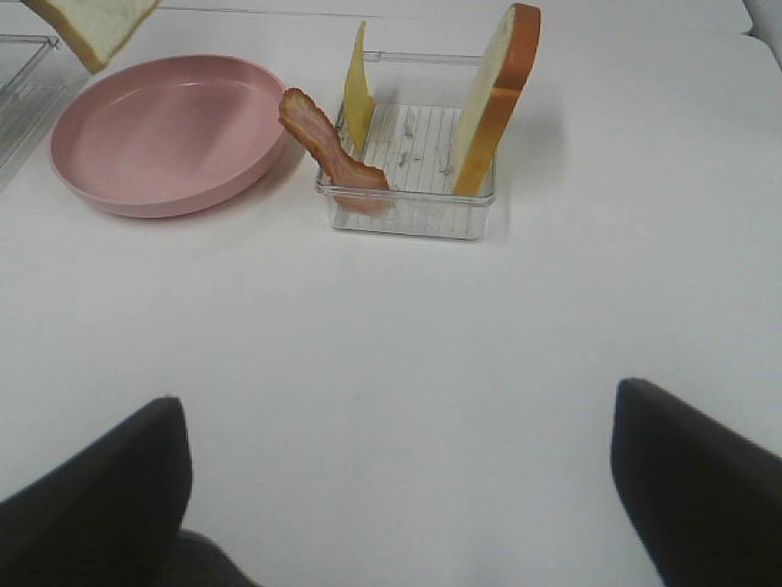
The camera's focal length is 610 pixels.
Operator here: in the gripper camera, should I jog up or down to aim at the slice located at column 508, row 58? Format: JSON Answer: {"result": "up"}
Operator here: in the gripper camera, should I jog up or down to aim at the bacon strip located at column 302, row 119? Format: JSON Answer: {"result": "up"}
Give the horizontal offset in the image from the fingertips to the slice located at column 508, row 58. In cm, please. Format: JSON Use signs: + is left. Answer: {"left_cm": -8.4}
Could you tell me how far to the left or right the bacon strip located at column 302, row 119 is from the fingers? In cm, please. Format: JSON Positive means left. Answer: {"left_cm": 5.6}
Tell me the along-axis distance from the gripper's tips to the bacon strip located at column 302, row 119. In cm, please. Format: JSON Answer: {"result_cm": 34.8}
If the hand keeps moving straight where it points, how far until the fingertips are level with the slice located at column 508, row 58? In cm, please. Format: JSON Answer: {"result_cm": 32.4}
